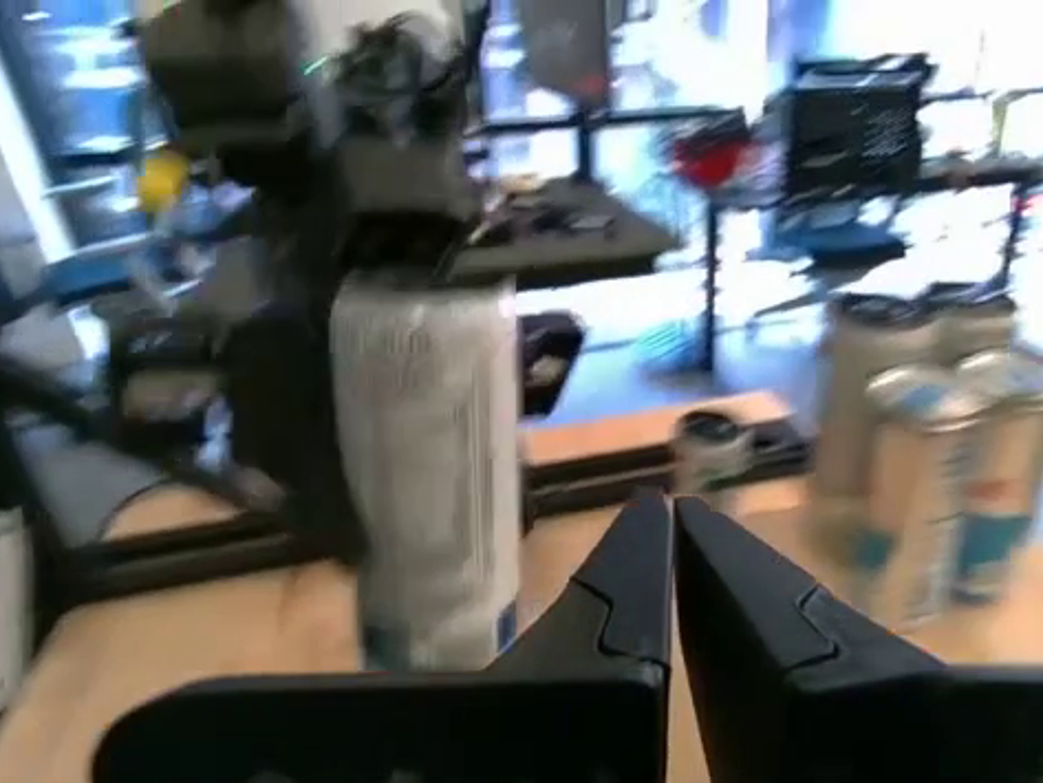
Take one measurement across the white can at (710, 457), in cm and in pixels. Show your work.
Physical size ~ 5.9 cm
Opposite edges: (673, 444), (744, 470)
Apparent size = sqrt((744 - 673)**2 + (470 - 444)**2) = 76 px
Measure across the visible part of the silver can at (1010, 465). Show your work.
Physical size ~ 11.4 cm
Opposite edges: (1010, 566), (1012, 354)
Apparent size = sqrt((1012 - 1010)**2 + (566 - 354)**2) = 212 px
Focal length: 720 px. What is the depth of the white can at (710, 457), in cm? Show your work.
Depth = focal length * physical size / apparent size = 720 * 5.9 / 76 = 55.9 cm
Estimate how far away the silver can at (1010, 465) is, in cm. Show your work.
Depth = focal length * physical size / apparent size = 720 * 11.4 / 212 = 38.7 cm
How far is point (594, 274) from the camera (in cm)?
109.2
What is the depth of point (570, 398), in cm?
274.0
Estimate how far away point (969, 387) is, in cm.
34.9
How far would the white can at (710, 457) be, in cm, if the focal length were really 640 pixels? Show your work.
Depth = focal length * physical size / apparent size = 640 * 5.9 / 76 = 49.7 cm
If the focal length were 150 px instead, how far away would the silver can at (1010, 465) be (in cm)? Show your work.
Depth = focal length * physical size / apparent size = 150 * 11.4 / 212 = 8.1 cm
